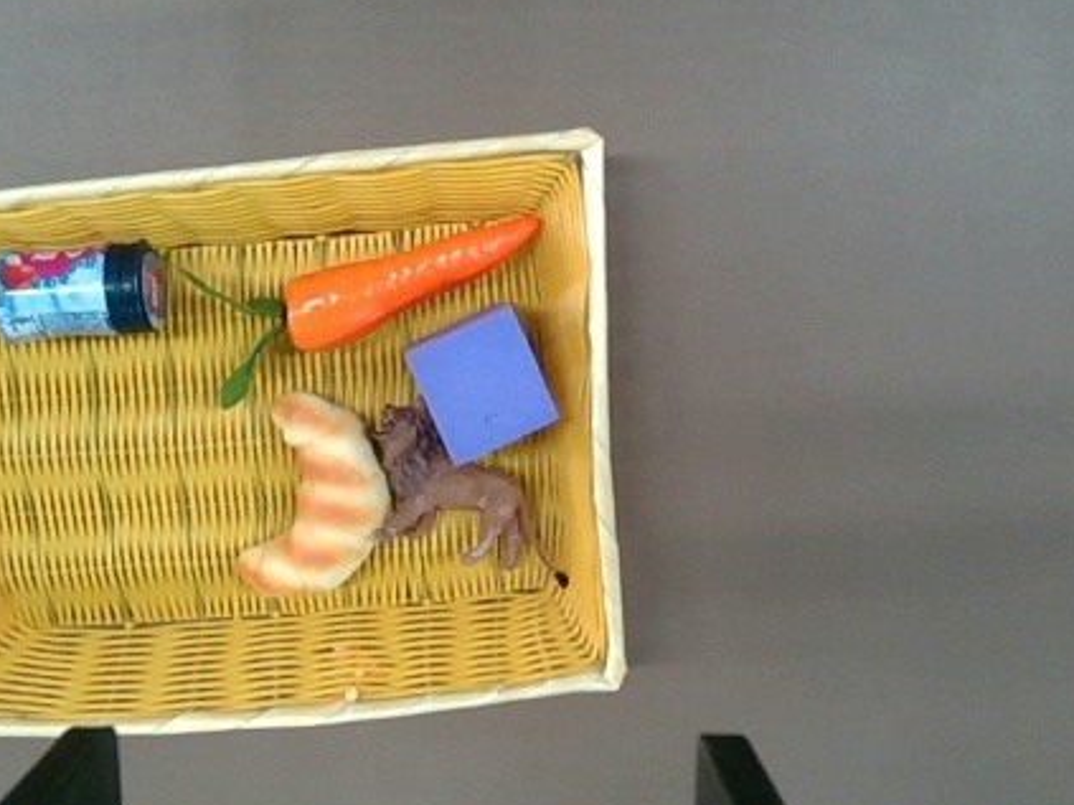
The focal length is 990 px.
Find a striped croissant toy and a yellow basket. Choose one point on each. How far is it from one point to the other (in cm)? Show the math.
Striped croissant toy: at (344, 501), depth ≈ 52.7 cm
Yellow basket: at (67, 496), depth ≈ 56.3 cm
Gap across the image ≈ 16.5 cm
Depth gap = 56.3 - 52.7 = 3.6 cm
Straight-line distance = √(gap across the image² + depth gap²) = √(16.5² + 3.6²) = 16.9 cm
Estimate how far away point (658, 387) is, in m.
0.559
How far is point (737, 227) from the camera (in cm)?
54.4
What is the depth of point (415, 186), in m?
0.494
